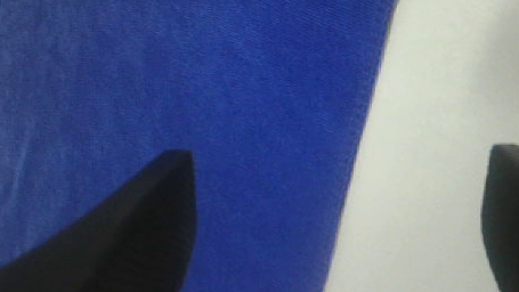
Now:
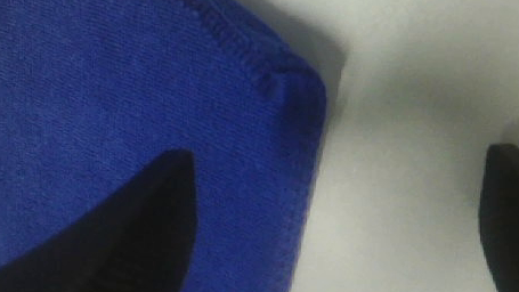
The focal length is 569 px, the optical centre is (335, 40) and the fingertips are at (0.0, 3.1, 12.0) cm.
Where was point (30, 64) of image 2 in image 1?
out of view
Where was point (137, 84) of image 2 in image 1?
out of view
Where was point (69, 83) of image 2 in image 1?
out of view
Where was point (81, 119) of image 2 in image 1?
[225, 13]
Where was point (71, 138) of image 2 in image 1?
[216, 28]
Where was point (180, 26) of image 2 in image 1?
out of view
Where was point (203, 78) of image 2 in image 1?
out of view
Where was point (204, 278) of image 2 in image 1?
[305, 121]
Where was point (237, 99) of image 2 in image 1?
out of view
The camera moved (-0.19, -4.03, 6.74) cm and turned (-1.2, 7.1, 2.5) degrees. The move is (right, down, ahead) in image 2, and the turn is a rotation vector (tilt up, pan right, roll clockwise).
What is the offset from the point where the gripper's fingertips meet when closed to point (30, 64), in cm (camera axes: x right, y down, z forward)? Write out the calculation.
Match in image 1: out of view, so can't triangulate
Estimated depth ≈ 18.0 cm
Right of the camera ≈ -9.5 cm
Down from the camera ≈ 0.7 cm
From the fingertips = (right, down, depth) − fingertips = (-9.5, 0.7, 18.0) − (0.0, 3.1, 12.0) = (-9.5, -2.4, 6.0) cm
Between the fingers? no
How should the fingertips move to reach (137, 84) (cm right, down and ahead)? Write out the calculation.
Match in image 1: out of view, so can't triangulate
Estimated depth ≈ 16.4 cm
Right of the camera = (x − centre x) × depth ÷ focal length = (137 − 335) × 16.4 ÷ 569 = -5.7 cm
Down from the camera = (y − centre y) × depth ÷ focal length = (84 − 40) × 16.4 ÷ 569 = 1.3 cm
From the fingertips = (right, down, depth) − fingertips = (-5.7, 1.3, 16.4) − (0.0, 3.1, 12.0) = (-5.7, -1.8, 4.4) cm
Between the fingers? no
